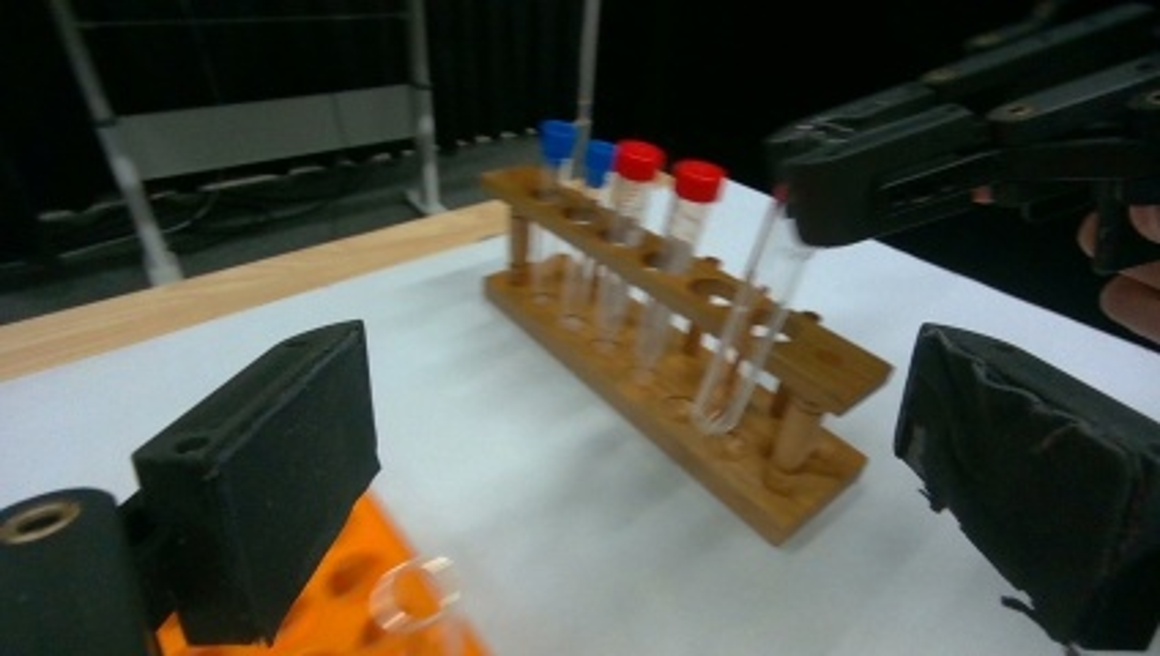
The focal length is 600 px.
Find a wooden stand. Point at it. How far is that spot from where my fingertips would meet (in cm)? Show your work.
Where the fingertips would meet: pixel (630, 368), depth ~ 11.4 cm
Wooden stand: pixel (775, 468), depth ~ 25.4 cm
Ahead = object depth - fingertip depth = 25.4 - 11.4 = 14.0 cm
Right of the fingertips ~ 7.4 cm
Down from the fingertips ~ 5.2 cm
Distance = sqrt(ahead**2 + right**2 + down**2) = sqrt(14.0**2 + 7.4**2 + 5.2**2) = 16.7 cm
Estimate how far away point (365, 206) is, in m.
1.916
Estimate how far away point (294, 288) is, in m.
0.428
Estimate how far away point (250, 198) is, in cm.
189.5
